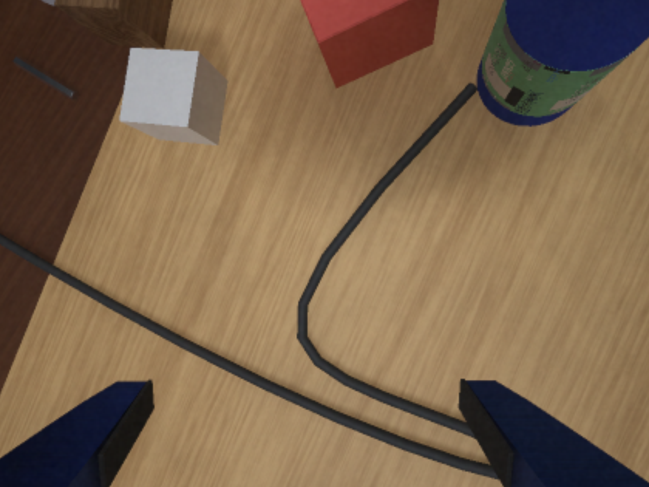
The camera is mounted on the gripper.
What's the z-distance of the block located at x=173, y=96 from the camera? That's 19.7 centimetres.
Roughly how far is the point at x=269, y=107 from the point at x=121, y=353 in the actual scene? The distance is about 14.6 centimetres.
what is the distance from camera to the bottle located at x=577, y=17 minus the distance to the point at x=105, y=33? -10.1 centimetres, approximately.
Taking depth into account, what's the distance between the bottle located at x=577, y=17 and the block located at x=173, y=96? It comes to 15.3 centimetres.
